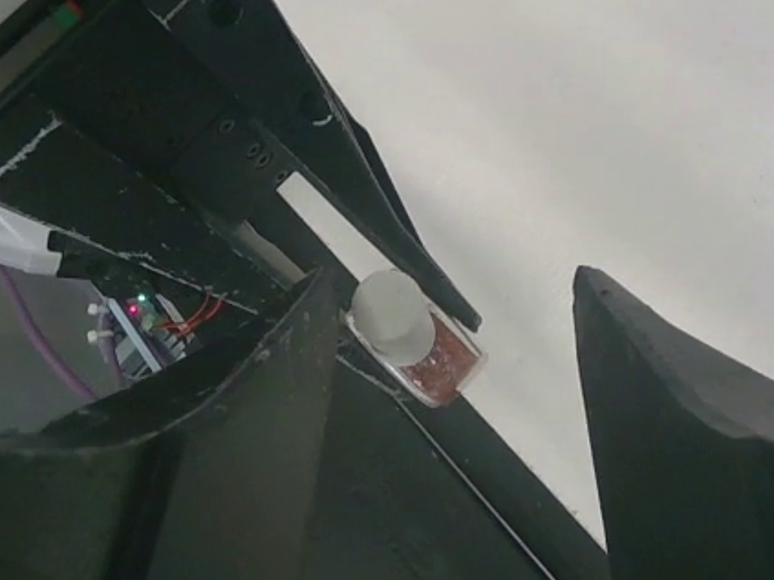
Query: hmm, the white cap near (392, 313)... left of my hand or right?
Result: left
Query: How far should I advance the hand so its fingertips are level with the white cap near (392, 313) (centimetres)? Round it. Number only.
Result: 1
